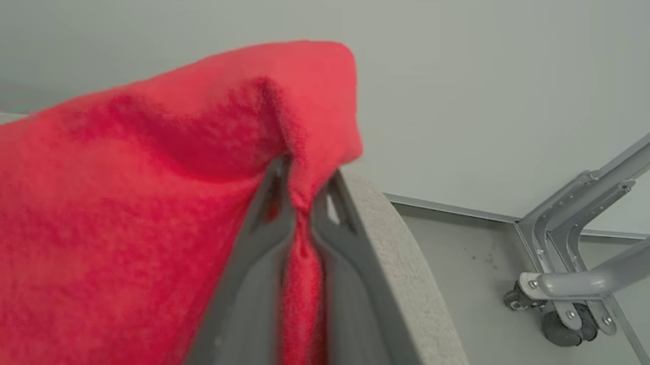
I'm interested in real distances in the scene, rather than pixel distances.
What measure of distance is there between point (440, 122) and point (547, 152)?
0.773ft

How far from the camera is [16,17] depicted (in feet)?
1.289

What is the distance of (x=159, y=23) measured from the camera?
0.426 meters

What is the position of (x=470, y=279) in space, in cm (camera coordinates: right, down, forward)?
(24.1, 16.0, 73.6)

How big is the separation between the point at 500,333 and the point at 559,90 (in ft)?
1.265

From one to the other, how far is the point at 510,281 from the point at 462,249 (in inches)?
3.80

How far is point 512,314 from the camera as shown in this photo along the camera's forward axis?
0.725 meters

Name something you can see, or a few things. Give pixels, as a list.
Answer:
- red garment [12,254]

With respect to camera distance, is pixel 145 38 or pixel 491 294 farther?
pixel 491 294

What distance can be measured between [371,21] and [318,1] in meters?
0.068

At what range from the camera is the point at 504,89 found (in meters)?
0.587

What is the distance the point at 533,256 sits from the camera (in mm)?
757

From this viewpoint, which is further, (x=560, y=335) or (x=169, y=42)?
(x=560, y=335)

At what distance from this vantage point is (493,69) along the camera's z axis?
0.554 meters

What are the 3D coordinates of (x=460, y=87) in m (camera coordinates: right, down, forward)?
(0.181, -0.128, 0.572)

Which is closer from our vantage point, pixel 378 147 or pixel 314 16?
pixel 314 16

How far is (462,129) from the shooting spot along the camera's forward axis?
64.4 centimetres

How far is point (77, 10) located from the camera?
0.398 metres
